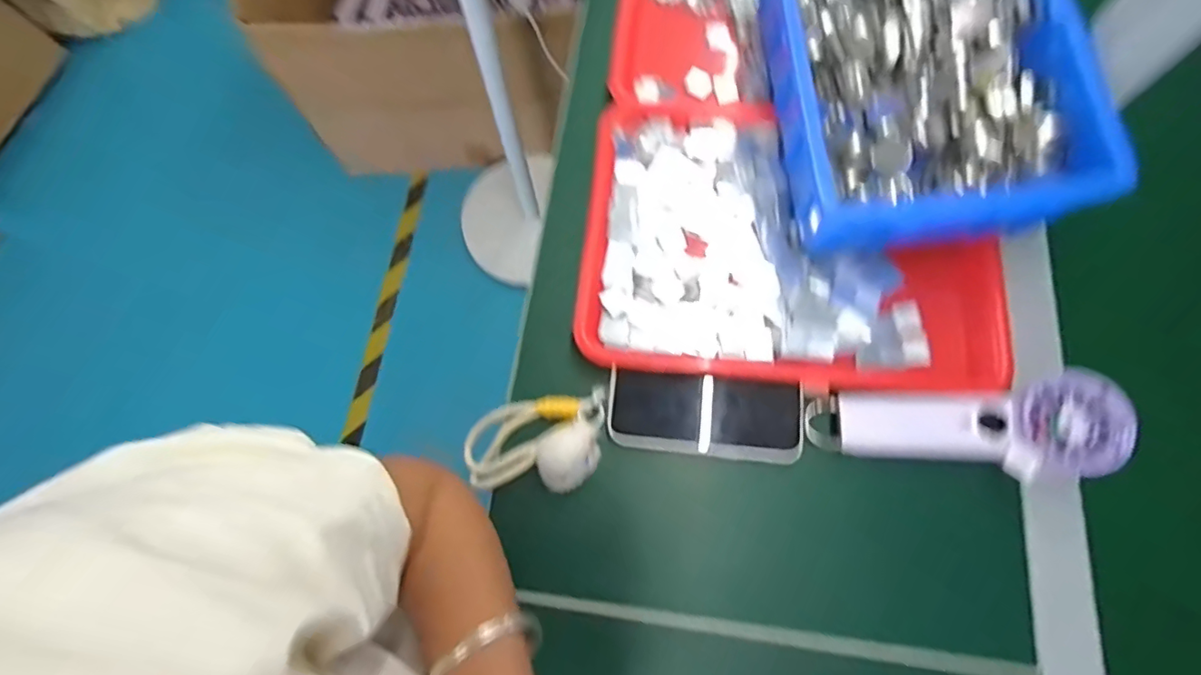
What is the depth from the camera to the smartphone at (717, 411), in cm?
43.7
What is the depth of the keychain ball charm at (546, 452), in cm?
43.1
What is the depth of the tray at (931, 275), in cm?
47.4
